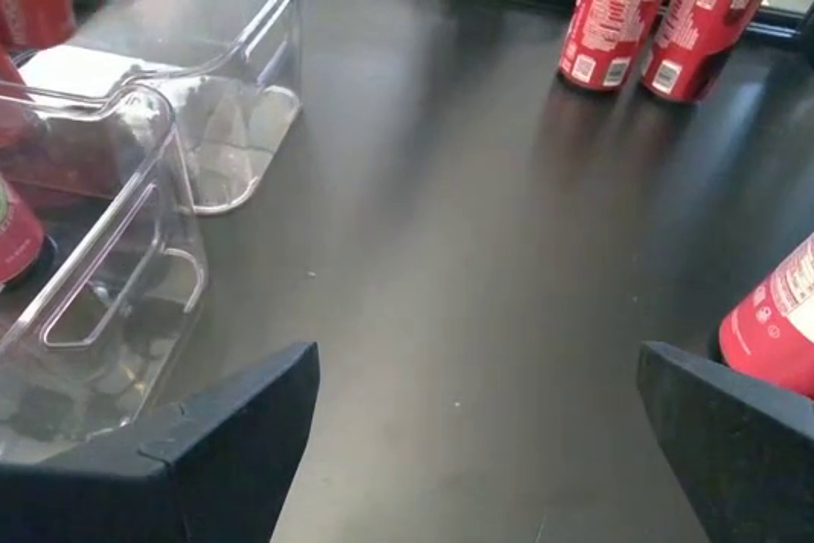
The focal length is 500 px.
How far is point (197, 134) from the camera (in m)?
0.27
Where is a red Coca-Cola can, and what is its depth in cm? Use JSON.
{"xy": [612, 23], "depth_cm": 38.7}
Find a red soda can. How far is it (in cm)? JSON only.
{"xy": [32, 32], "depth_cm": 31.7}
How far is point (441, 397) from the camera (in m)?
0.26
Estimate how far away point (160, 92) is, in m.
0.23
